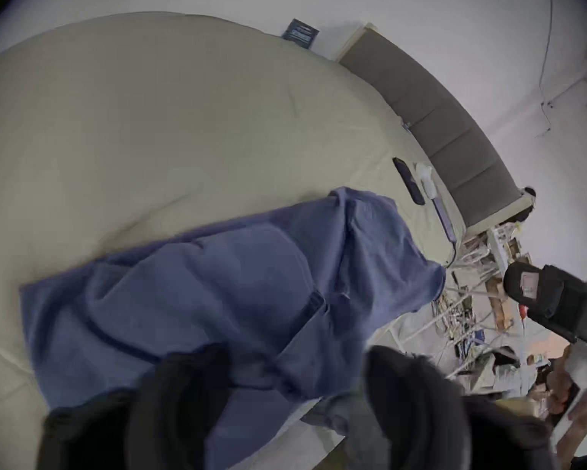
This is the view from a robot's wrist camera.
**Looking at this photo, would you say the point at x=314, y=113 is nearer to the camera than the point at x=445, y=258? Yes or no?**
yes

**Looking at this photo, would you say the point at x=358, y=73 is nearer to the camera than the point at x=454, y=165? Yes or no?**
no

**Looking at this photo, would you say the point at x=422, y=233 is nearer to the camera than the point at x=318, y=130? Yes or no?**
no

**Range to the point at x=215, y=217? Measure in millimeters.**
The point at x=215, y=217 sits about 204 millimetres away.

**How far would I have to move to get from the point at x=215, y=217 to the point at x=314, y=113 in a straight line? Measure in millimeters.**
About 359 millimetres.

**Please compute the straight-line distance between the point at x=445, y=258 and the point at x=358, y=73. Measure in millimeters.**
Estimated: 1012 millimetres.

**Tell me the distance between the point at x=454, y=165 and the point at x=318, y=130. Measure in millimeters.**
Roughly 676 millimetres.

